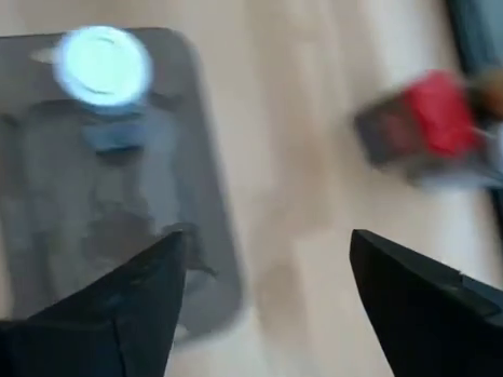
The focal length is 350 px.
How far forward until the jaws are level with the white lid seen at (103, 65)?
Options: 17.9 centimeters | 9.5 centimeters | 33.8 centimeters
9.5 centimeters
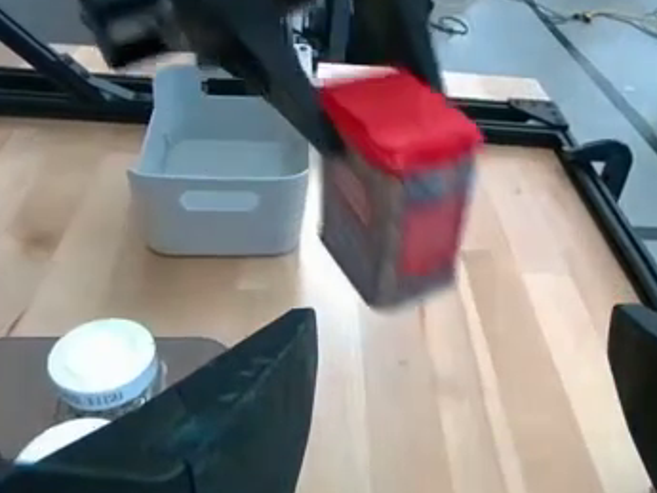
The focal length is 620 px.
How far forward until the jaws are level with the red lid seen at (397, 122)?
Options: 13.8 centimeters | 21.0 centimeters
13.8 centimeters
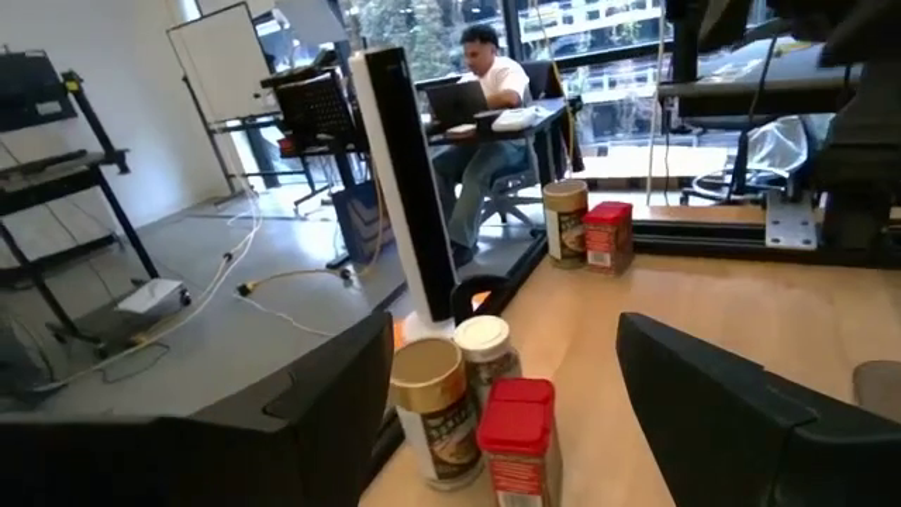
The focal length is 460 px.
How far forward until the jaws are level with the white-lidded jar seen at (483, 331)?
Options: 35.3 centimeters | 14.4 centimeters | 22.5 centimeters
22.5 centimeters
